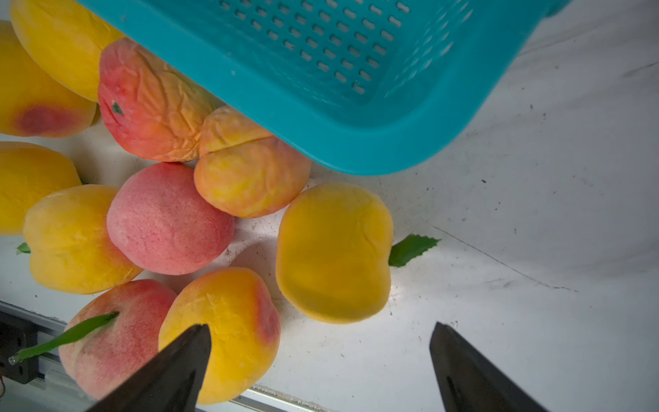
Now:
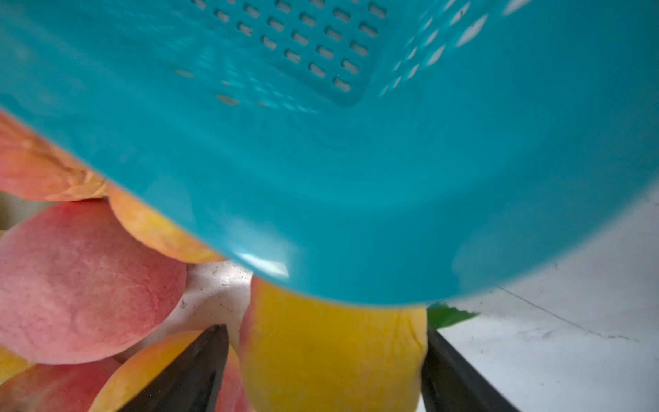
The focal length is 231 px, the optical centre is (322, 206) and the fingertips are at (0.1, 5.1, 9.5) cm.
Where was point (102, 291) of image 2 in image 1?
[189, 221]
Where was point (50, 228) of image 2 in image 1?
[158, 177]
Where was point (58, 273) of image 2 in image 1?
[165, 205]
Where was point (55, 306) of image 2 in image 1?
[163, 226]
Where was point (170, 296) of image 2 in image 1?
[227, 235]
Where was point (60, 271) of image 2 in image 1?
[166, 203]
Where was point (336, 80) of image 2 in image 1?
[354, 84]
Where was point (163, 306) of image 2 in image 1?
[222, 242]
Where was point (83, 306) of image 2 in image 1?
[178, 229]
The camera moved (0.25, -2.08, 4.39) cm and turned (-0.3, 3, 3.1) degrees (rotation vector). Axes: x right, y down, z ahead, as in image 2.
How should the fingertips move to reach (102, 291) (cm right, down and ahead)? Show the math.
Same point in image 1: (189, 221)
Lens distortion: small
Without the rotation = (189, 221) rotated by (0.3, -3, -3.1) degrees = (173, 228)
Disparity in x = 173 − 102 = 71 px
Pixels from centre = 173 − 322 = -149 px
Depth = (focal length × move right − pixels from centre × move ahead) ÷ disparity = (231 × 0.25 − (-149) × 4.39) ÷ 71 = (57.75 − (-654.11)) ÷ 71 = 711.86 ÷ 71 = 10.0 cm
Right of the camera ≈ -9.6 cm
Down from the camera ≈ 3.5 cm
Offset = (right, down, depth) − fingertips = (-9.6, 3.5, 10.0) − (0.1, 5.1, 9.5) = (-9.7, -1.6, 0.5) cm
Between the fingers? no
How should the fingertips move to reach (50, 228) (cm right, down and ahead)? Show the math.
Same point in image 1: (158, 177)
Lens distortion: small
Without the rotation = (158, 177) rotated by (0.3, -3, -3.1) degrees = (138, 184)
Disparity in x = 138 − 50 = 88 px
Pixels from centre = 138 − 322 = -184 px
Depth = (focal length × move right − pixels from centre × move ahead) ÷ disparity = (231 × 0.25 − (-184) × 4.39) ÷ 88 = (57.75 − (-807.76)) ÷ 88 = 865.51 ÷ 88 = 9.8 cm
Right of the camera = (x − centre x) × depth ÷ focal length = (50 − 322) × 9.8 ÷ 231 = -11.5 cm
Down from the camera = (y − centre y) × depth ÷ focal length = (228 − 206) × 9.8 ÷ 231 = 0.9 cm
Offset = (right, down, depth) − fingertips = (-11.5, 0.9, 9.8) − (0.1, 5.1, 9.5) = (-11.6, -4.2, 0.3) cm
Between the fingers? no
